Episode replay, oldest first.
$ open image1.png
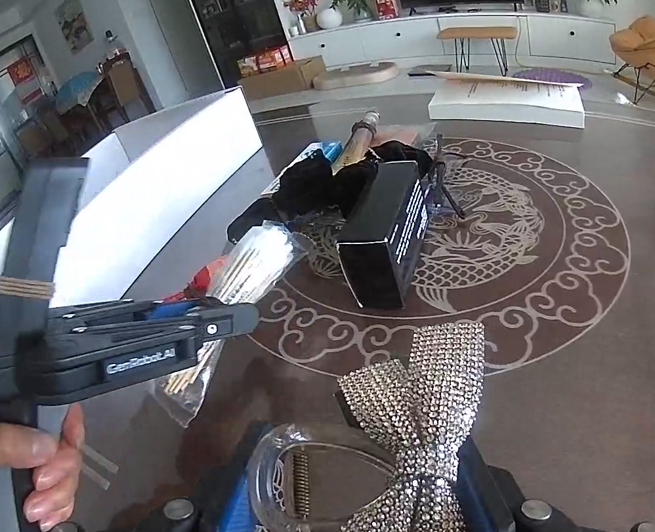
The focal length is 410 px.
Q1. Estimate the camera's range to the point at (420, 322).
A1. approx. 10.1 inches

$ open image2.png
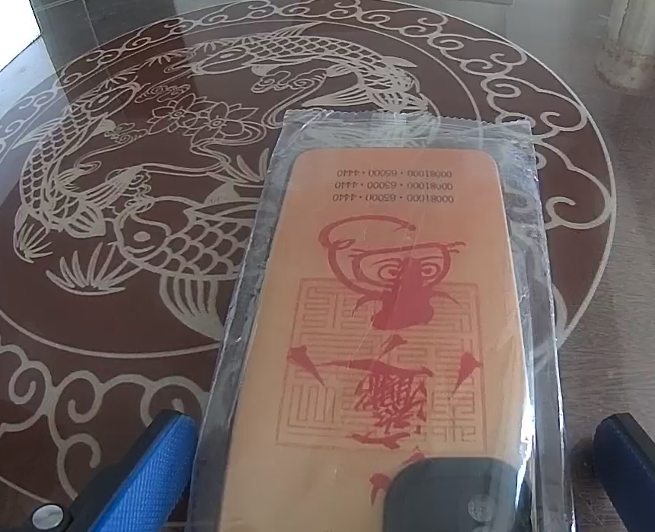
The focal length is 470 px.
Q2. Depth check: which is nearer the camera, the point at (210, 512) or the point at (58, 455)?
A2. the point at (210, 512)

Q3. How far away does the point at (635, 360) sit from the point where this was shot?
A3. approx. 4.5 inches

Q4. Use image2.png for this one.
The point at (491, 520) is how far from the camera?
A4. approx. 2.9 inches

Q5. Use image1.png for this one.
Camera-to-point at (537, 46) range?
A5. approx. 85.3 inches

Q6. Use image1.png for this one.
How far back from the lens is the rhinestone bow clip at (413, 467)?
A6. approx. 3.5 inches

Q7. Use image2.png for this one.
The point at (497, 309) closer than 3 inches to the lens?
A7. nope

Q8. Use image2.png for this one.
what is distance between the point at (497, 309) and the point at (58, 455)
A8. approx. 5.2 inches

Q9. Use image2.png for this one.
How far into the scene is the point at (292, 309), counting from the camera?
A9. approx. 4.3 inches

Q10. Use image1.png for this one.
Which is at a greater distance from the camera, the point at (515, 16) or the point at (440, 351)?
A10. the point at (515, 16)

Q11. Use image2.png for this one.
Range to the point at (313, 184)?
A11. approx. 5.5 inches

